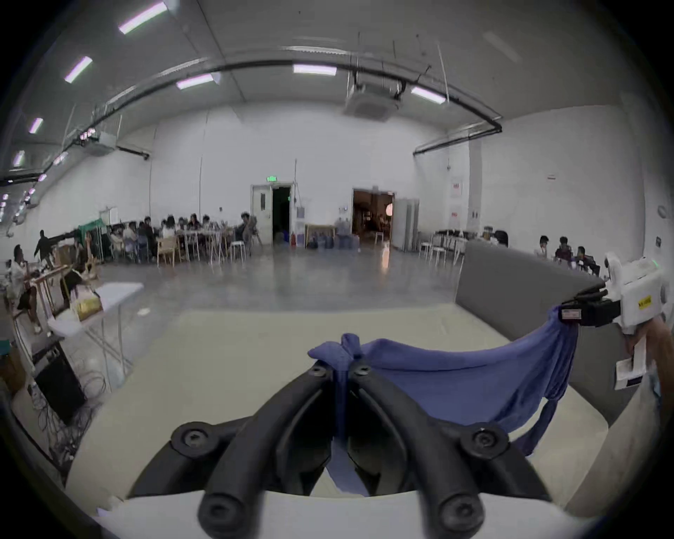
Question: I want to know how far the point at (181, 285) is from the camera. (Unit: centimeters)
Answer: approximately 275.9 centimeters

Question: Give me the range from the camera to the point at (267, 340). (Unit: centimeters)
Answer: approximately 91.8 centimeters

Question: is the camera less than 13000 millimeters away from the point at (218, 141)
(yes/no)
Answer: yes

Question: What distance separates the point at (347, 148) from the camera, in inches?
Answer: approximately 246.9 inches

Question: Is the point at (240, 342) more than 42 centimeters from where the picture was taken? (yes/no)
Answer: yes

